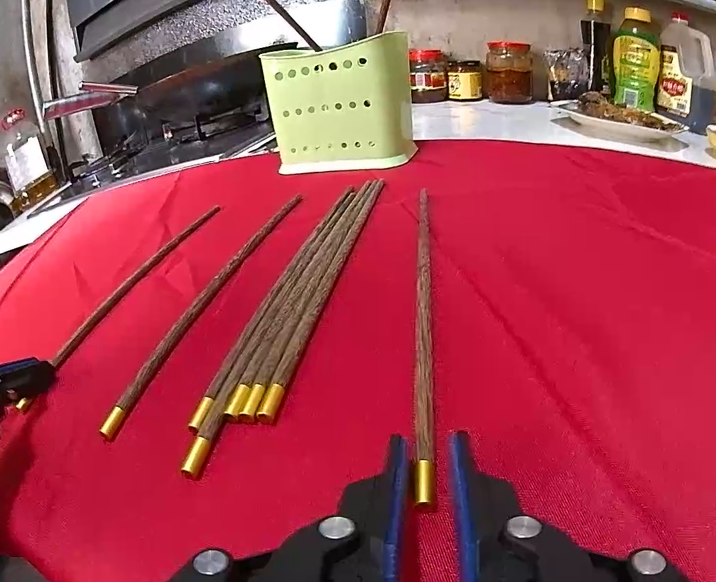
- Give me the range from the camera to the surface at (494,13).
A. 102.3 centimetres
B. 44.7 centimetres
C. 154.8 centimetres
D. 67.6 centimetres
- D
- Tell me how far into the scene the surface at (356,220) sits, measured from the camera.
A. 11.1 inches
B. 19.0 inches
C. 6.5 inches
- A
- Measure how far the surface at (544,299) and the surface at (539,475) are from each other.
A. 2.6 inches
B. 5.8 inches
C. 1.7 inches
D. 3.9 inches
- D
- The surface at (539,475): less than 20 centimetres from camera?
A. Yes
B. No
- A
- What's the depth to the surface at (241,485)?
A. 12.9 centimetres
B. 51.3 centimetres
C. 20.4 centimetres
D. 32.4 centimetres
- A
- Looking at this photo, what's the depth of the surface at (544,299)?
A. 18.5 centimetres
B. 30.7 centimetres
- A
